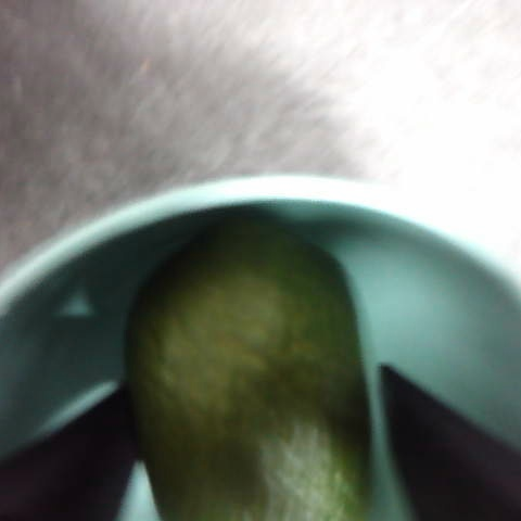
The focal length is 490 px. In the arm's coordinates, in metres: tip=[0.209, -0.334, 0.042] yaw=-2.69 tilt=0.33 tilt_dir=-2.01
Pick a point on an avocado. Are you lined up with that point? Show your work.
Avocado: pixel (248, 369)
Where the gripper would land: (271, 379)
Error right in the picture ≈ -0.013 m
Error up in the picture ≈ 0.015 m
Picture right, in the arm's axes = (cos(yaw), sin(yaw)) = (cos(-2.69), sin(-2.69)) = (-0.900, -0.436)
Picture up, in the arm's axes = (-sin(yaw), cos(yaw)) = (0.436, -0.900)
Move = error right × picture right + error up × picture up = -0.013 × (-0.900, -0.436) + 0.015 × (0.436, -0.900) = (0.018, -0.008) m
Target = tip + move = (0.209, -0.334) + (0.018, -0.008) = (0.227, -0.342) m
Length of the move = √(0.018² + (-0.008)²) = 0.01970 m
Lined up (within 0.02 m)? 0.01970 < 0.02, so yes
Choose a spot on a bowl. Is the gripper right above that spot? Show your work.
Bowl: pixel (455, 293)
Where the gripper would land: (271, 379)
Error right in the picture ≈ 0.066 m
Error up in the picture ≈ 0.013 m
Picture right, in the arm's axes = (cos(yaw), sin(yaw)) = (cos(-2.69), sin(-2.69)) = (-0.900, -0.436)
Picture up, in the arm's axes = (-sin(yaw), cos(yaw)) = (0.436, -0.900)
Move = error right × picture right + error up × picture up = 0.066 × (-0.900, -0.436) + 0.013 × (0.436, -0.900) = (-0.054, -0.040) m
Target = tip + move = (0.209, -0.334) + (-0.054, -0.040) = (0.155, -0.374) m
Length of the move = √((-0.054)² + (-0.040)²) = 0.067 m
Lined up (within 0.02 m)? 0.067 ≥ 0.02, so no
